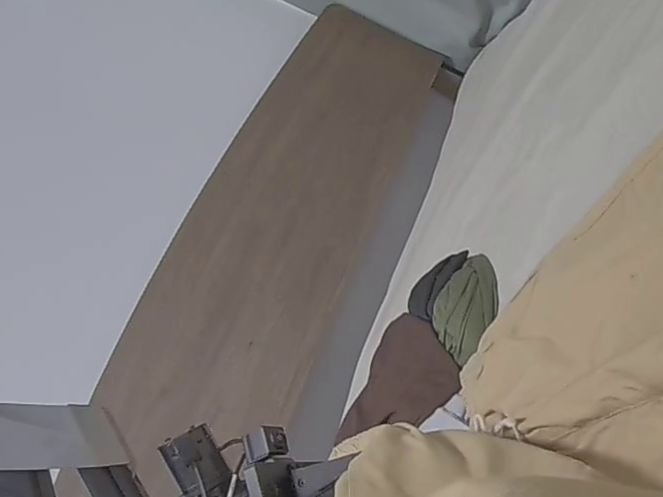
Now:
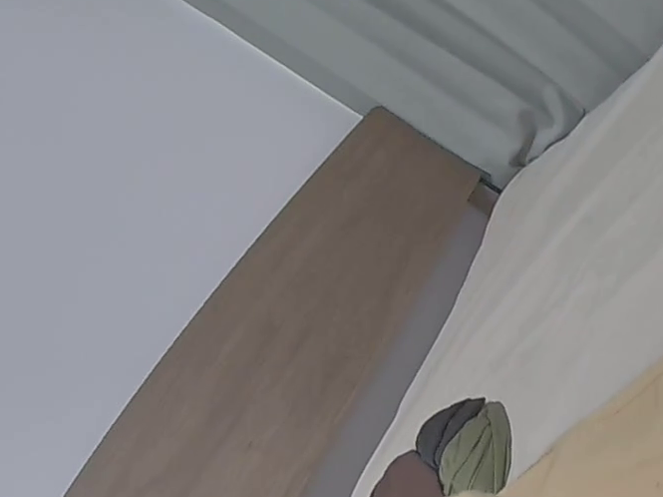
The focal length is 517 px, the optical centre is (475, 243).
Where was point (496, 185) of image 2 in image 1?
[458, 68]
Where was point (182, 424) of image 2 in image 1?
[183, 333]
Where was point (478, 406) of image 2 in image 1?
[462, 259]
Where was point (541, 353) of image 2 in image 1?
[517, 201]
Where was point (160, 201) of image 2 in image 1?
[128, 124]
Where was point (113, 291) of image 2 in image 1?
[96, 219]
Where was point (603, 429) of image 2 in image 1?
[578, 242]
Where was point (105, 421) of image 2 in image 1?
[108, 344]
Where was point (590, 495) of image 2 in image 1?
[572, 299]
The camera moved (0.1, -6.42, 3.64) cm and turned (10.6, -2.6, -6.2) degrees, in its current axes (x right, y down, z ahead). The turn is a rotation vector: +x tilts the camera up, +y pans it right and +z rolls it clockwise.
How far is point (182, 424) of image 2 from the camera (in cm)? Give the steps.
In image 1: (183, 333)
Lens distortion: too large to triangulate
Estimated depth ≈ 93.5 cm
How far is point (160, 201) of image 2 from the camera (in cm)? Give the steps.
In image 1: (128, 124)
Lens distortion: too large to triangulate
Estimated depth ≈ 116.7 cm
